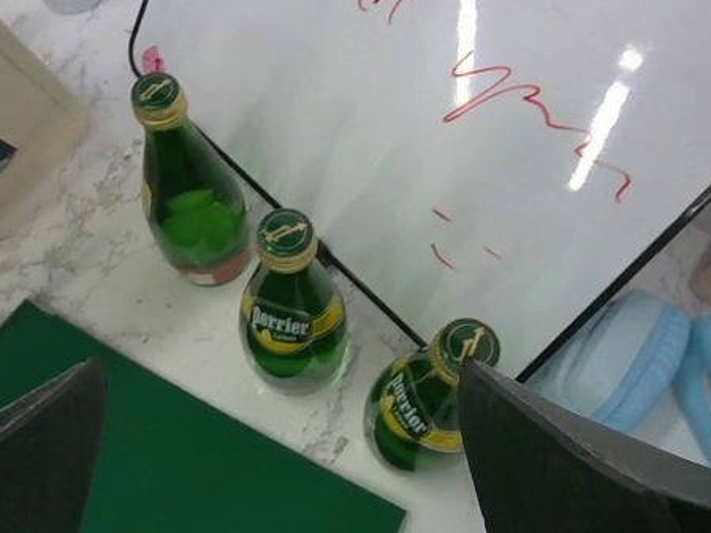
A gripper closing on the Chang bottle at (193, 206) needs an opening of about 5.5 centimeters.
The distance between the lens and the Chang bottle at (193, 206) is 38.5 centimeters.
